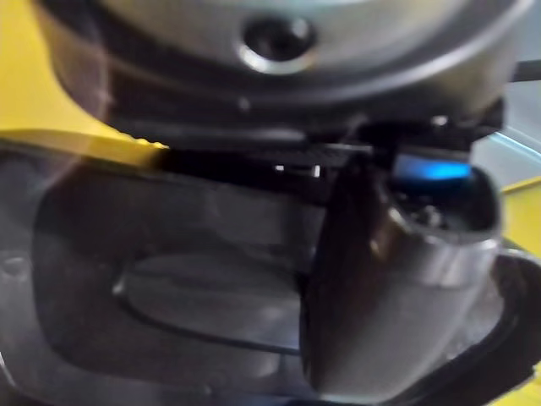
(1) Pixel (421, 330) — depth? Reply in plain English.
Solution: Pixel (421, 330) lies at roughly 5.1 cm from the camera.
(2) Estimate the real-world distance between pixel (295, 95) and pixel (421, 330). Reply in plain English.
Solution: The distance of pixel (295, 95) from pixel (421, 330) is about 5.1 cm.
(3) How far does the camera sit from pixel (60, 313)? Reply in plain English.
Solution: From the viewpoint of this photo, pixel (60, 313) is 10.6 cm away.
